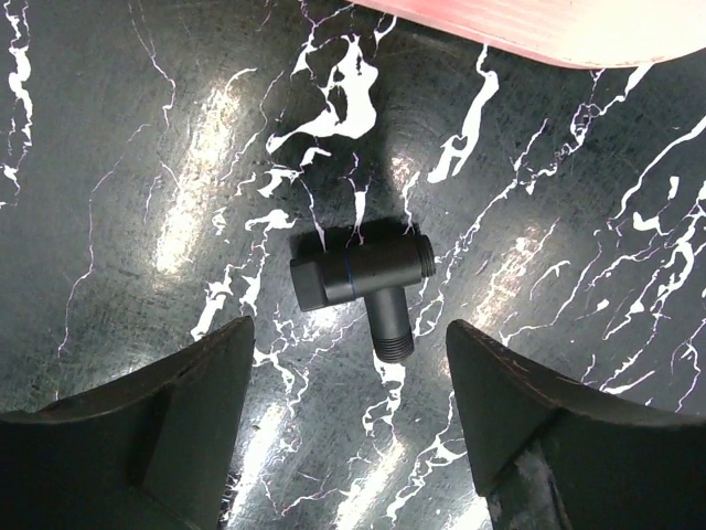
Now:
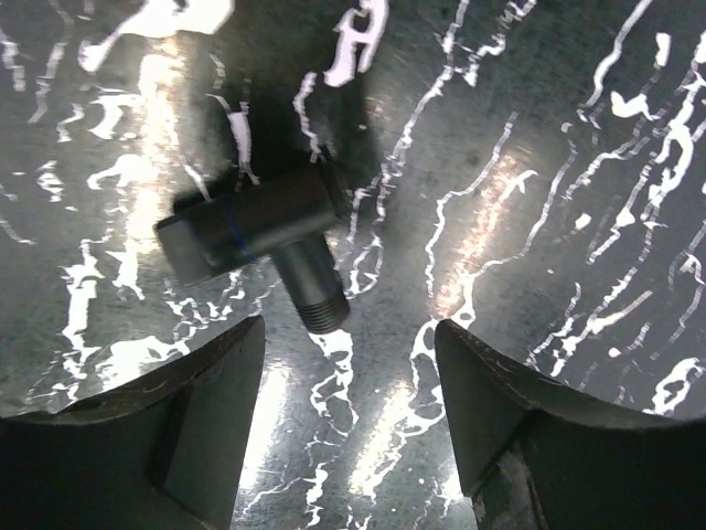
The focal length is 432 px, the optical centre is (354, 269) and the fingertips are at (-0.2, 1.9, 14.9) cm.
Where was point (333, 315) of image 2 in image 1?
[403, 349]
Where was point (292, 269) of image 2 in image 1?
[380, 310]
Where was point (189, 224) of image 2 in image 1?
[317, 265]
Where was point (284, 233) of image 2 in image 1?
[383, 282]
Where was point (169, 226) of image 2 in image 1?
[302, 265]
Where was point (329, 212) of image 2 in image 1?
[417, 270]
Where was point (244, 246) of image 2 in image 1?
[353, 287]
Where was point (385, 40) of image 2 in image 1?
[474, 157]
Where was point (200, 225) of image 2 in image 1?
[325, 267]
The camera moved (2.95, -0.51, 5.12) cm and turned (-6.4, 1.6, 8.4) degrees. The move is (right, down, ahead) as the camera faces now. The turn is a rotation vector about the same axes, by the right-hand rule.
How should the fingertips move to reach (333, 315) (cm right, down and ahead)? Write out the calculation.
Same point in image 1: (403, 349)
Lens distortion: small
Without the rotation = (403, 349) rotated by (6.4, -1.6, -8.4) degrees = (398, 293)
Disparity in x = 398 − 333 = 65 px
Pixels from centre = 398 − 354 = 44 px
Depth = (focal length × move right − pixels from centre × move ahead) / disparity = (432 × 2.95 − 44 × 5.12) / 65 = (1274.4 − 225.28) / 65 = 1049.12 / 65 = 16.1 cm
Right of the camera = (x − centre x) × depth / focal length = (333 − 354) × 16.1 / 432 = -0.8 cm
Down from the camera = (y − centre y) × depth / focal length = (315 − 269) × 16.1 / 432 = 1.7 cm
Offset = (right, down, depth) − fingertips = (-0.8, 1.7, 16.1) − (-0.2, 1.9, 14.9) = (-0.6, -0.2, 1.2) cm
Between the fingers? maybe
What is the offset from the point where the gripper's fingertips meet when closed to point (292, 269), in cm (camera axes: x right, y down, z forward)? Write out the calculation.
Same point in image 1: (380, 310)
Lens distortion: small
Without the rotation = (380, 310) rotated by (6.4, -1.6, -8.4) degrees = (370, 258)
Disparity in x = 370 − 292 = 78 px
Pixels from centre = 370 − 354 = 16 px
Depth = (focal length × move right − pixels from centre × move ahead) / disparity = (432 × 2.95 − 16 × 5.12) / 78 = (1274.4 − 81.92) / 78 = 1192.48 / 78 = 15.3 cm
Right of the camera = (x − centre x) × depth / focal length = (292 − 354) × 15.3 / 432 = -2.2 cm
Down from the camera = (y − centre y) × depth / focal length = (269 − 269) × 15.3 / 432 = 0.0 cm
Offset = (right, down, depth) − fingertips = (-2.2, 0.0, 15.3) − (-0.2, 1.9, 14.9) = (-2.0, -1.9, 0.4) cm
Between the fingers? no
